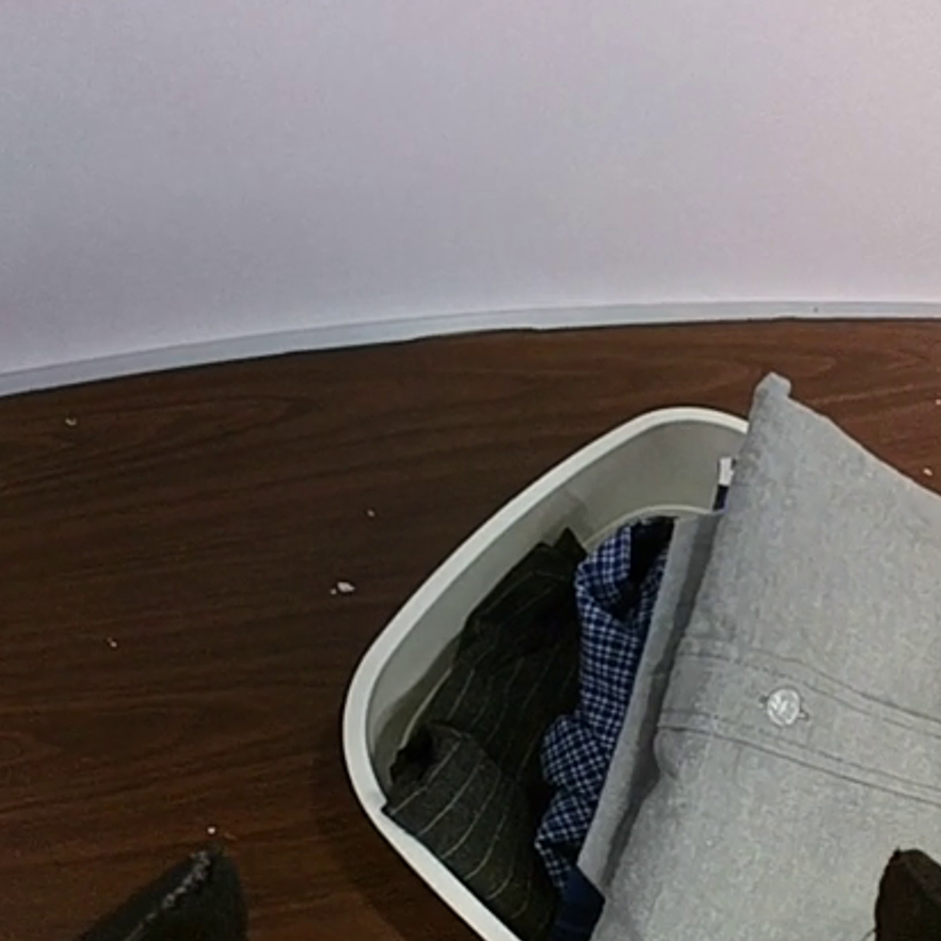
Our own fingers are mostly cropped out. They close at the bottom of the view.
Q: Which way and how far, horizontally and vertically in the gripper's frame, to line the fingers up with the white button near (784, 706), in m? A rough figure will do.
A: Right by 0.07 meters / down by 0.06 meters
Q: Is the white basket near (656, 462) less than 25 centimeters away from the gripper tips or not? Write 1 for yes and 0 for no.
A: 0
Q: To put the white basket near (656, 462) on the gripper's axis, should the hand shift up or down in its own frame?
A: Down
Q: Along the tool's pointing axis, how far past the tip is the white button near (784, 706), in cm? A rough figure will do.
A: 12 centimeters
